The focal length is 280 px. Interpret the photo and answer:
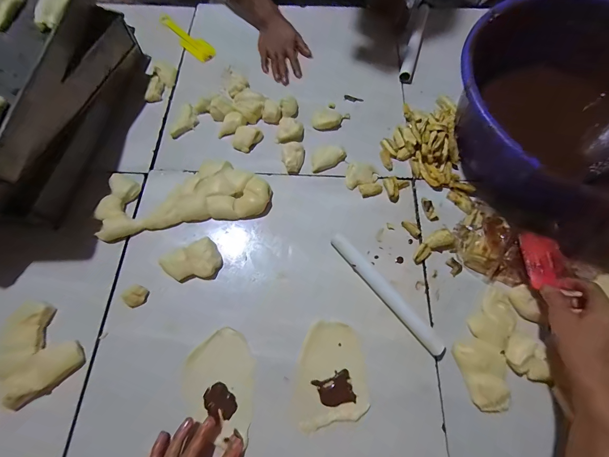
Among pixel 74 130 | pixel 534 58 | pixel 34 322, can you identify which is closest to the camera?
pixel 34 322

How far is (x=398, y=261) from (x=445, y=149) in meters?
0.232

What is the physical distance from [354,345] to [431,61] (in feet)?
2.261

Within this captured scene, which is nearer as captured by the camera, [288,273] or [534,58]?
[288,273]

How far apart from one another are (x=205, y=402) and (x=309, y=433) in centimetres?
14.8

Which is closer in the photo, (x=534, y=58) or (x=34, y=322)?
(x=34, y=322)

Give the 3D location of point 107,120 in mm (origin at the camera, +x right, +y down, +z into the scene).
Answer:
(-369, -203, 519)

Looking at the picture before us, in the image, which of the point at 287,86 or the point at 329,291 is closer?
the point at 329,291

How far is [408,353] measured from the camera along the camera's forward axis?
0.411 m

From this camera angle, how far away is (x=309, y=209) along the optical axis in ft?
1.585

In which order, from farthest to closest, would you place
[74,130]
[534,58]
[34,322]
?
[534,58] → [74,130] → [34,322]

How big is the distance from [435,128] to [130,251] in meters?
0.582

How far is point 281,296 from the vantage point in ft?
1.414

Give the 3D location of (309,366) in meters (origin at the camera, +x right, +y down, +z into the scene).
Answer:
(0.007, 0.201, 0.402)

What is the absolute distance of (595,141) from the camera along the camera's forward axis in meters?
0.530

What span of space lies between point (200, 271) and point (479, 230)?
18.13 inches

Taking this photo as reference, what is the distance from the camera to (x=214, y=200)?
484 millimetres

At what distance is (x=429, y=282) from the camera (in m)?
0.452

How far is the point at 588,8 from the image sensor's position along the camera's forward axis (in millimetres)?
526

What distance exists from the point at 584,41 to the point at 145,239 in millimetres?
908

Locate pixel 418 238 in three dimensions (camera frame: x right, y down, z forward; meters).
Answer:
(0.197, 0.017, 0.476)

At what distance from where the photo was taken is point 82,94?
1.544 ft

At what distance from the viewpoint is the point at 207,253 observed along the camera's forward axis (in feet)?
1.437
